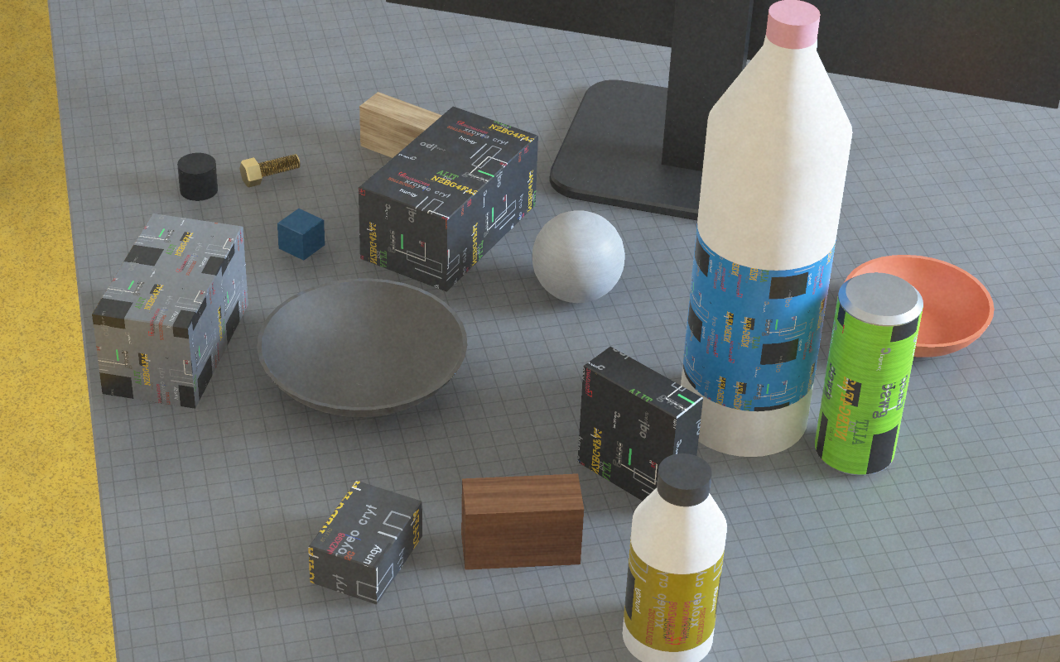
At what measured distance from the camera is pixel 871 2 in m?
1.502

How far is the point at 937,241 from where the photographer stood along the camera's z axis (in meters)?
1.551

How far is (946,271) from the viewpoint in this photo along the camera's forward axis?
4.853 ft

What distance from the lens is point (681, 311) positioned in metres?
1.473

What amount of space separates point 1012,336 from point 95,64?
0.787 meters

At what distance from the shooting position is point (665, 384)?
4.192 feet

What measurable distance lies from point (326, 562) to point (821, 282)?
0.354 meters

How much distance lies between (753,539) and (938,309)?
0.283 meters

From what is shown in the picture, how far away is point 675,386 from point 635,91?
0.472 meters

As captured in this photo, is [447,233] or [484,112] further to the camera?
[484,112]

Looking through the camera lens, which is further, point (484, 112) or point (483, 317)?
point (484, 112)

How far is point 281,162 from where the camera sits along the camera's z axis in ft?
5.193

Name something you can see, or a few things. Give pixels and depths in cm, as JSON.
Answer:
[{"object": "bottle", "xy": [675, 565], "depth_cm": 115.0}, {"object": "bowl", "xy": [362, 347], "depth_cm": 142.3}]

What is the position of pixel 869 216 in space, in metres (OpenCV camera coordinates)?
(0.262, -0.089, 1.574)

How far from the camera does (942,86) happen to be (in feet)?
5.016

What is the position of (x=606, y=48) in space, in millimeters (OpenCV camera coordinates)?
(66, -244, 1759)

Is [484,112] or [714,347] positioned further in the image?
[484,112]

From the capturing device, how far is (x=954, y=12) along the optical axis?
1.490 meters
